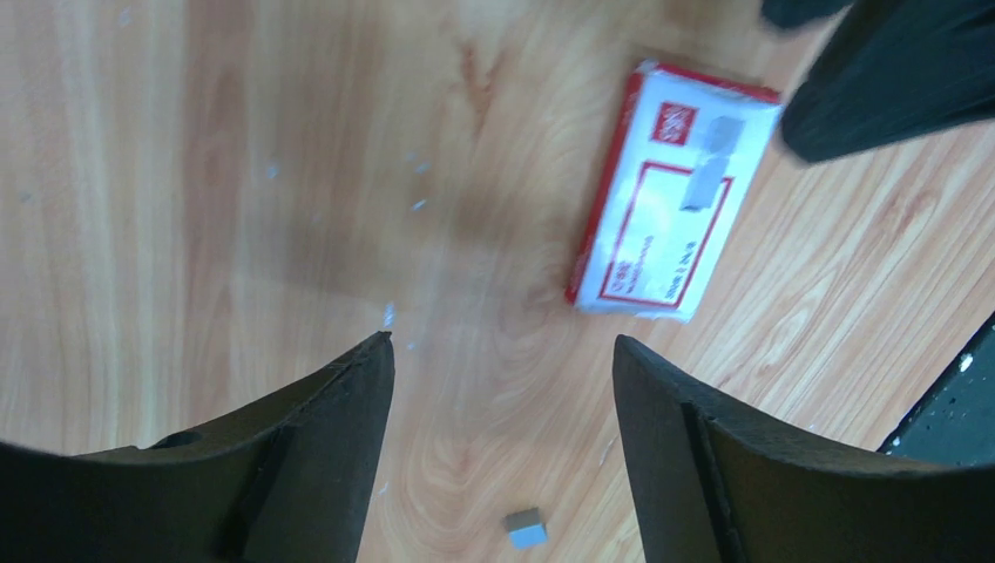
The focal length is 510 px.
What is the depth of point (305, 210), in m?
0.14
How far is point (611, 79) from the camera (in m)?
0.13
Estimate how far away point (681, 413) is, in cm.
9.5
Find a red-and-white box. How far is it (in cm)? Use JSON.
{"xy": [699, 117], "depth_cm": 12.9}
